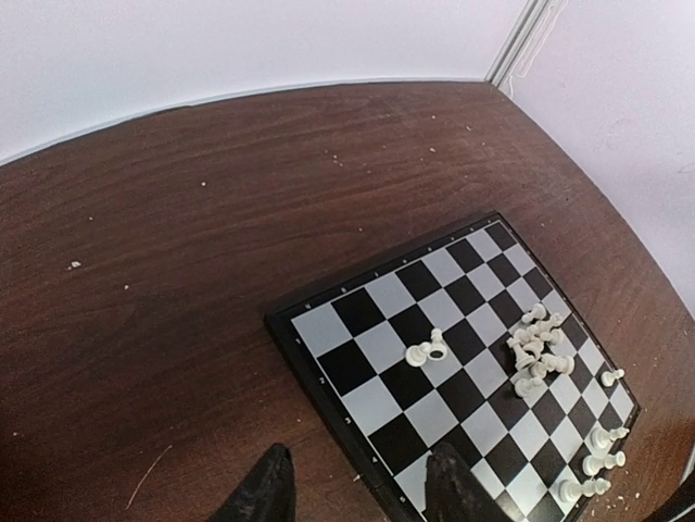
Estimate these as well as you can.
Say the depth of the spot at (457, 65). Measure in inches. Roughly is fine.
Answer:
24 in.
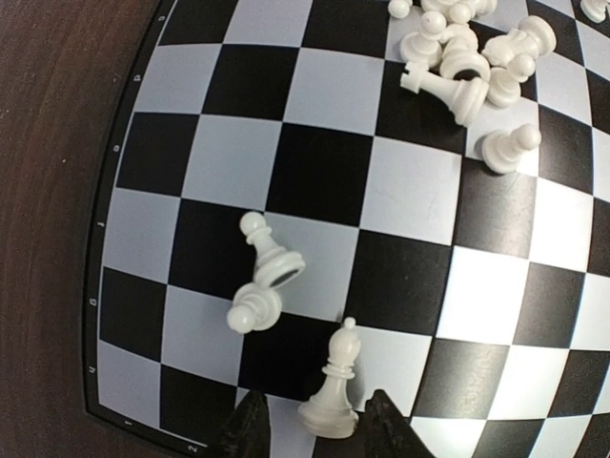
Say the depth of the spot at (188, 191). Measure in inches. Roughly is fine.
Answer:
4 in.
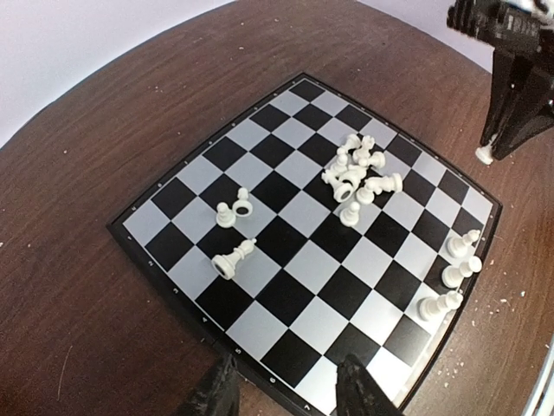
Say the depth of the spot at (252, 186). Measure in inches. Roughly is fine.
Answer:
10 in.
